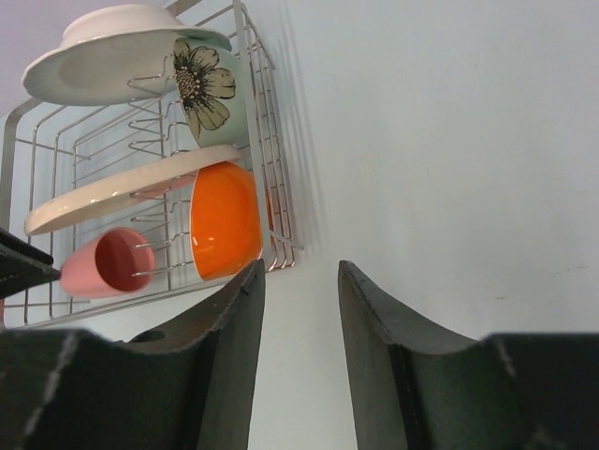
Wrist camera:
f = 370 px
Q: Check this for me: is the orange bowl located at 226,236 narrower than 1in? (yes/no)
A: no
Q: To bring the flower-patterned bowl located at 209,74 over to the cream plate located at 115,192, does the robot need to move it down or up in the image?
A: down
Q: Direction check: does moving the flower-patterned bowl located at 209,74 to the cream plate located at 115,192 mean going left or right in the image?
A: left
Q: To land on the flower-patterned bowl located at 209,74, should the orange bowl located at 226,236 move up or down on screen?
A: up
Q: hey, in this photo is the cream plate located at 115,192 on the left or right side of the orange bowl located at 226,236?
A: left
